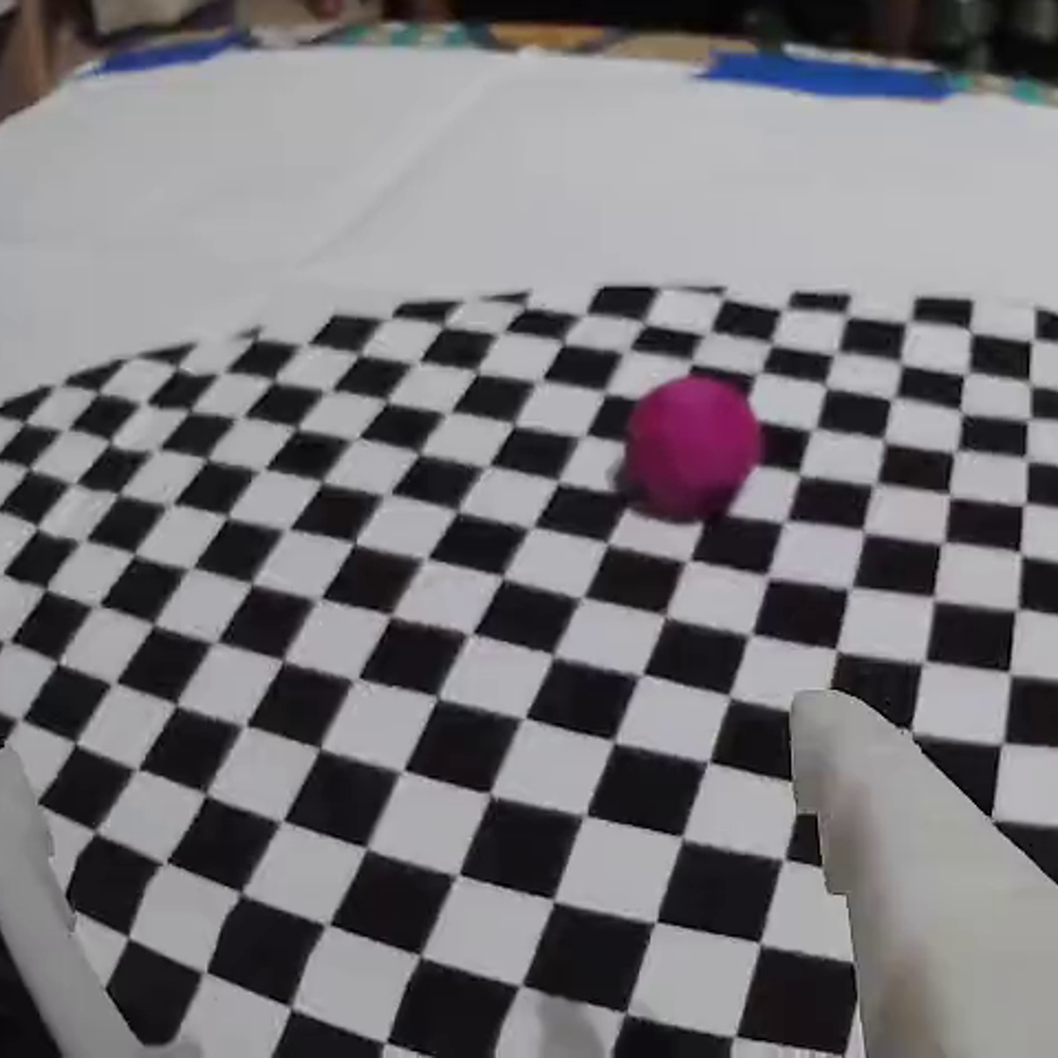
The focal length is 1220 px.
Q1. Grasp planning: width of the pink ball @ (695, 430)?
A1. I'd say 0.032 m.

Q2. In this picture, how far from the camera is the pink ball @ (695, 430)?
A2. Depth: 0.289 m.

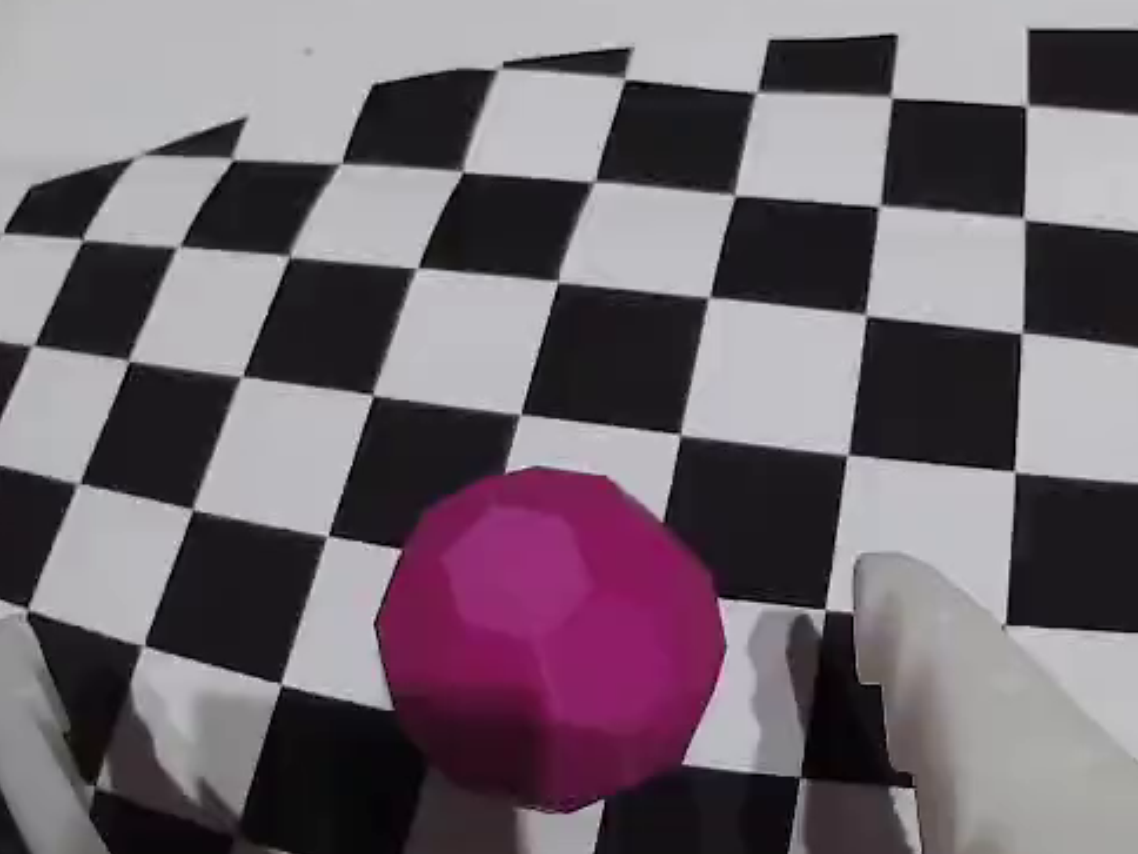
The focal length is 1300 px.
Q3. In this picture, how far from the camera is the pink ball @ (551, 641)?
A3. Depth: 0.108 m.

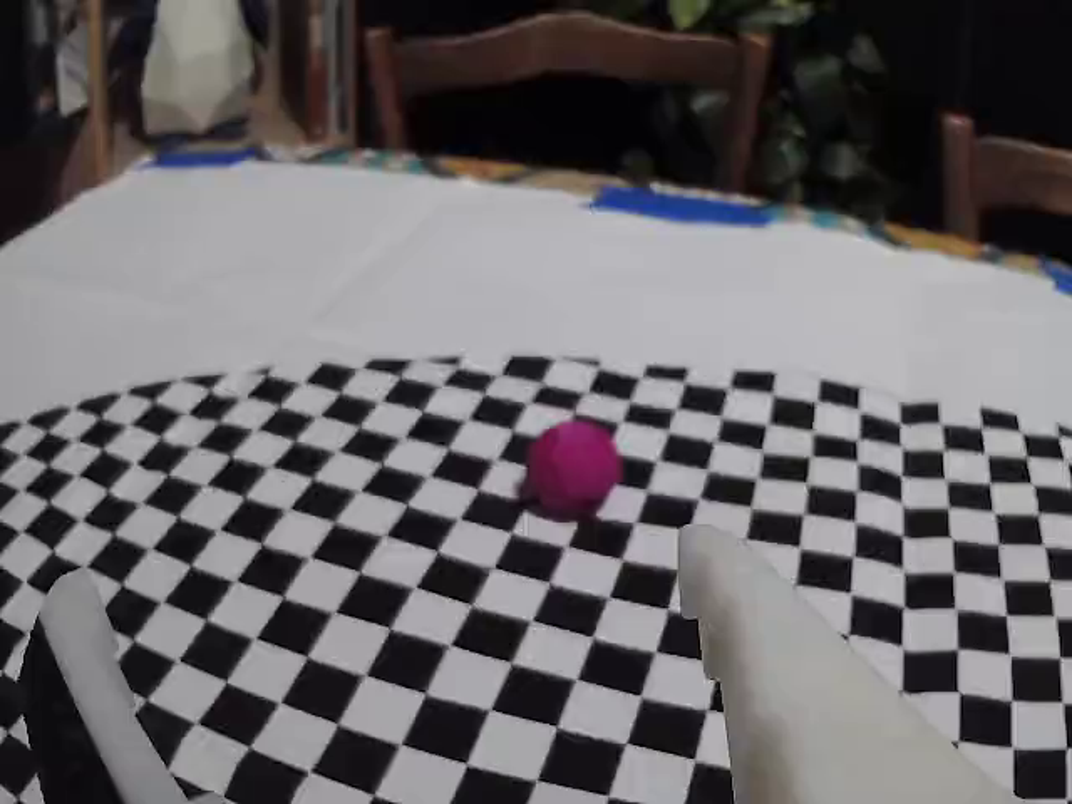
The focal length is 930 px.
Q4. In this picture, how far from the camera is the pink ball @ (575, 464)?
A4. Depth: 0.316 m.

